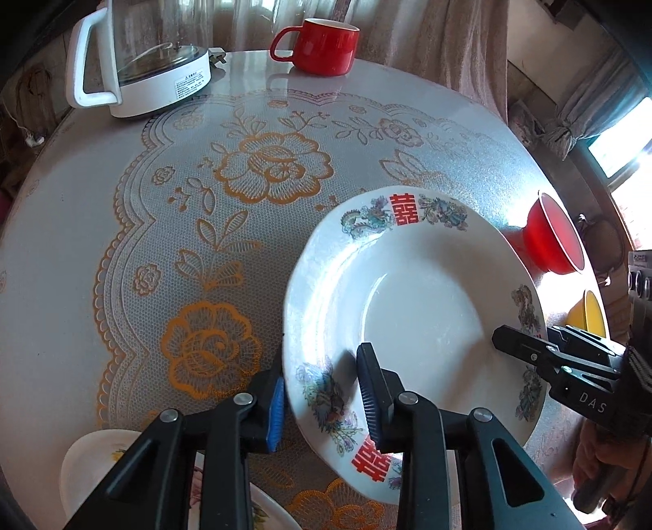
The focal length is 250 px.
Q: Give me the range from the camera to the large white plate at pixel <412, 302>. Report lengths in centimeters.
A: Roughly 15.3 cm.
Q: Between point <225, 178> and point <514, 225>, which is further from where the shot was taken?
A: It's point <514, 225>.
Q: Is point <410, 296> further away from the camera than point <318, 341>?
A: Yes
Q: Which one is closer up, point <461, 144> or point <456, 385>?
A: The closer one is point <456, 385>.
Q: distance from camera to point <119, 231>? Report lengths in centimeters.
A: Looks like 13.2 cm.
